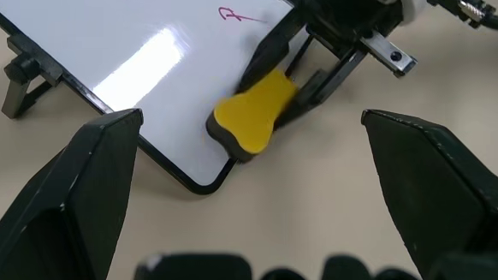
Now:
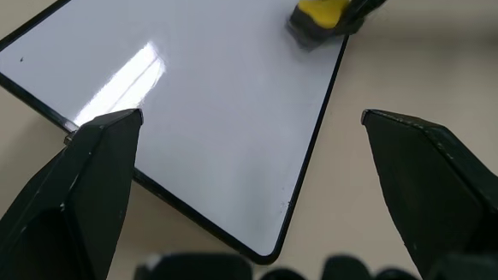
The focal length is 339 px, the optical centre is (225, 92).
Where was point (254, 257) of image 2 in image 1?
[193, 187]
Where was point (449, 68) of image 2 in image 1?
[436, 36]
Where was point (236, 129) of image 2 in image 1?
[195, 66]
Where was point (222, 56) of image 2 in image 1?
out of view
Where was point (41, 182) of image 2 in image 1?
on the gripper
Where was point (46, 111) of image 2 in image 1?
out of view
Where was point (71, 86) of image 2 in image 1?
out of view
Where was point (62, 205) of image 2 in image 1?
on the gripper
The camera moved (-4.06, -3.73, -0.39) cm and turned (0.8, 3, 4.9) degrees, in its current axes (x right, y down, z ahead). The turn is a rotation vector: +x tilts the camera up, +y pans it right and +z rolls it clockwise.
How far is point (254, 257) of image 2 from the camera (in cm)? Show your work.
Match in image 1: (193, 187)
Lens distortion: small
With the camera's turn undone = (193, 187) rotated by (-0.8, -3, -4.9) degrees = (183, 196)
Disparity in x = 183 - 254 = -71 px
Pixels from centre = 183 - 225 = -42 px
Depth = (focal length · move right - pixels from centre · move ahead) / disparity = (339 · (-4.06) - (-42) · (-0.39)) / (-71) = (-1376.34 - 16.38) / (-71) = -1392.72 / (-71) = 19.6 cm
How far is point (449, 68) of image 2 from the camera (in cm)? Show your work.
Match in image 1: (436, 36)
Lens distortion: small
With the camera's turn undone = (436, 36) rotated by (-0.8, -3, -4.9) degrees = (407, 26)
Disparity in x = 407 - 449 = -42 px
Pixels from centre = 407 - 225 = 182 px
Depth = (focal length · move right - pixels from centre · move ahead) / disparity = (339 · (-4.06) - 182 · (-0.39)) / (-42) = (-1376.34 - (-70.98)) / (-42) = -1305.36 / (-42) = 31.1 cm
